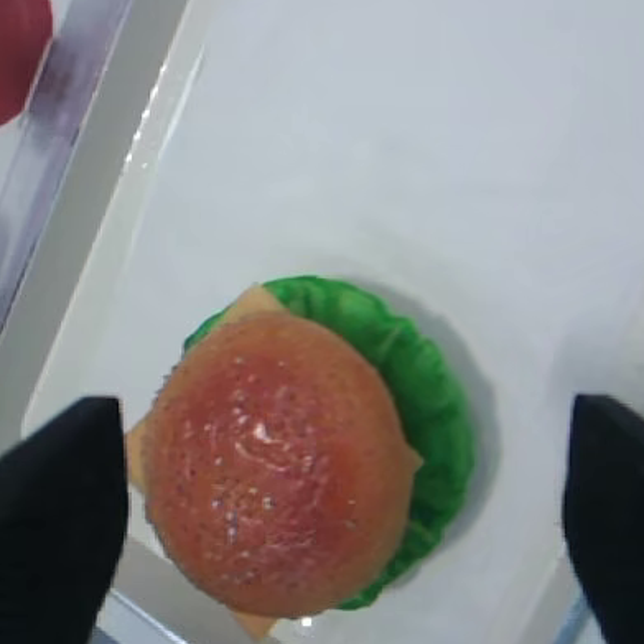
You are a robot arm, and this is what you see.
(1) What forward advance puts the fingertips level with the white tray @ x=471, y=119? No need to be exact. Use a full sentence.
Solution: To be level with the white tray @ x=471, y=119, the gripper must still advance 19 centimetres.
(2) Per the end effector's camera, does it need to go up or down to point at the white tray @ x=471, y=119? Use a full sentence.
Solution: To point right at the white tray @ x=471, y=119, the image-frame shift for the gripper is up.
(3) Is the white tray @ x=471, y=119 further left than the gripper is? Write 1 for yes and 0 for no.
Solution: 0
